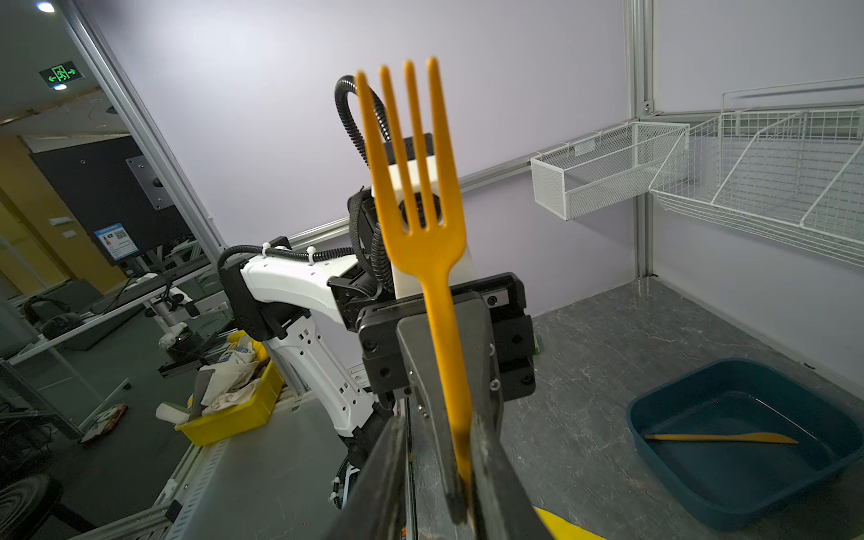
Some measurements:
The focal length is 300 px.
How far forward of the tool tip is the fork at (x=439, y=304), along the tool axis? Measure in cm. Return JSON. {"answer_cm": 1.5}
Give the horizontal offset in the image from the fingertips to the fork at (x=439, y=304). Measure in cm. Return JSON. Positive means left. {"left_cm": -0.2}
